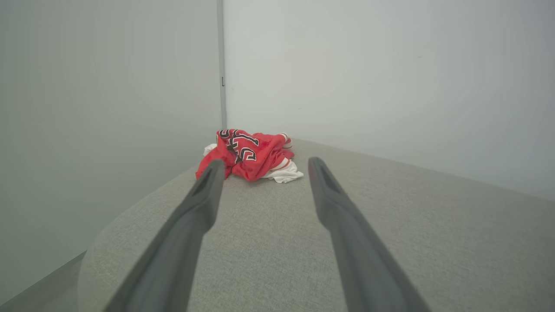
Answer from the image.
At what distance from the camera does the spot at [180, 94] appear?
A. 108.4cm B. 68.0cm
B
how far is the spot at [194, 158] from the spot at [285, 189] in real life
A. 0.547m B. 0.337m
A
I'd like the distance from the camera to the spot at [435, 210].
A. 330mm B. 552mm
A
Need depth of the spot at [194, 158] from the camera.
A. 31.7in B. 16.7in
A
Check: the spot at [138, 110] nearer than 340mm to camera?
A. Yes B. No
B
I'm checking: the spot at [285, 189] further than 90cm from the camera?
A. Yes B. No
B
